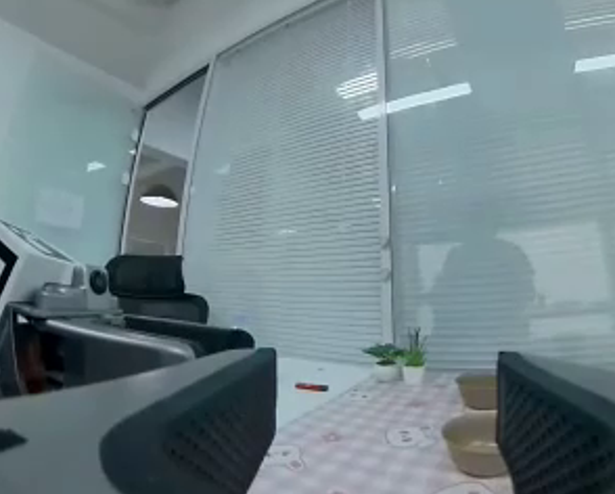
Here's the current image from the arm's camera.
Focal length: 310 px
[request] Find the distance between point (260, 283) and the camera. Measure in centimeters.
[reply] Approximately 123.6 centimeters.
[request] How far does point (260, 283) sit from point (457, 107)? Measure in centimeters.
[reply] About 94.3 centimeters.
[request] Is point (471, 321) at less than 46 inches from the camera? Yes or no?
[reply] yes
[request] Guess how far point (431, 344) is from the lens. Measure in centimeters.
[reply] Looks like 82.6 centimeters.
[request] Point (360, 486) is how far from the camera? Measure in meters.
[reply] 0.341 meters or so.
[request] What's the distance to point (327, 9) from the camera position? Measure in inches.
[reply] Approximately 48.9 inches.
